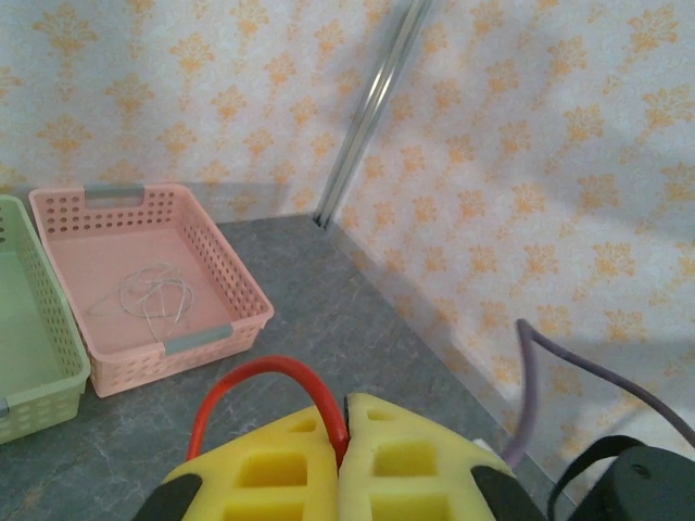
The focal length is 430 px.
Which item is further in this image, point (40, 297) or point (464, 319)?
point (464, 319)

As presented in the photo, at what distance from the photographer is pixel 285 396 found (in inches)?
21.66

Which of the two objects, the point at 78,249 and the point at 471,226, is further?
the point at 471,226

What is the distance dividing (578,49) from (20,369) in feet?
2.536

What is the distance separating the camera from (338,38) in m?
0.679

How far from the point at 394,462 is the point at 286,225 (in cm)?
79.8

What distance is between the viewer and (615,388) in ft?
1.948

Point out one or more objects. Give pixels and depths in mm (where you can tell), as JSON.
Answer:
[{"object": "red cable", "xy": [261, 370]}, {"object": "pink basket", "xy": [217, 335], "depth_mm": 482}, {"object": "pale cable", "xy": [152, 299]}]

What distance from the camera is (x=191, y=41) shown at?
1.795ft

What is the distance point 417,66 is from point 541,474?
0.678 metres

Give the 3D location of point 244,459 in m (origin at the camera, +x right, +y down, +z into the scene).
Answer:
(-0.015, 0.031, 0.067)

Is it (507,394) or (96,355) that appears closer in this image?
(96,355)

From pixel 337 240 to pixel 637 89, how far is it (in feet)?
1.956

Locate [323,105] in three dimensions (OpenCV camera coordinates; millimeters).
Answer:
(-34, -276, 755)

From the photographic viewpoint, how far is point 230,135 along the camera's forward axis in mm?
680

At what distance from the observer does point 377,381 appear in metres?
0.630

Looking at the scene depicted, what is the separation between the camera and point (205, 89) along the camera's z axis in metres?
0.603

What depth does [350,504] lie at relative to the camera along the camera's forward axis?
5.5 cm
